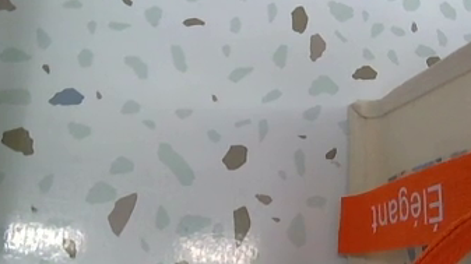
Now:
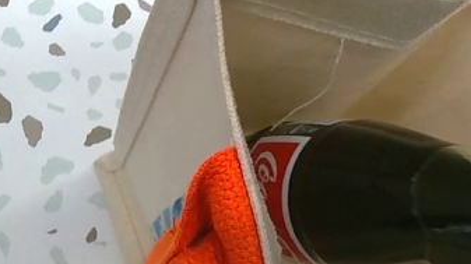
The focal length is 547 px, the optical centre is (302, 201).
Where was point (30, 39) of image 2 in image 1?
out of view
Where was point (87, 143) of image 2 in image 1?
[354, 75]
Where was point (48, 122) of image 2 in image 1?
[330, 45]
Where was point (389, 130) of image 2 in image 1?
out of view
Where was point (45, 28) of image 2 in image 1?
out of view
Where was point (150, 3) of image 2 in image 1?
out of view
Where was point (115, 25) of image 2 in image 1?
out of view
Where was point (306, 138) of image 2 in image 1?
out of view
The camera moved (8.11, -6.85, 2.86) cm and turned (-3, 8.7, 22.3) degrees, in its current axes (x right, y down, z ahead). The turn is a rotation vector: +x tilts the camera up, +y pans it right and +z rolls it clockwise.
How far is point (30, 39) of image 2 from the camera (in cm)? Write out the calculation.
In image 1: out of view, so can't triangulate
Estimated depth ≈ 36.2 cm
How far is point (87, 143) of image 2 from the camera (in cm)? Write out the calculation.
In image 1: (354, 75)
Lens distortion: small
Corrected for the turn = (354, 75) rotated by (3, -8.7, -22.3) degrees = (215, 50)
Disparity in x = 215 - 87 = 128 px
Pixels from centre = 215 - 302 = -87 px
Depth = (focal length · move right - pixels from centre · move ahead) / disparity = (547 · 8.11 - (-87) · 2.86) / 128 = (4436.17 - (-248.82)) / 128 = 4684.99 / 128 = 36.6 cm
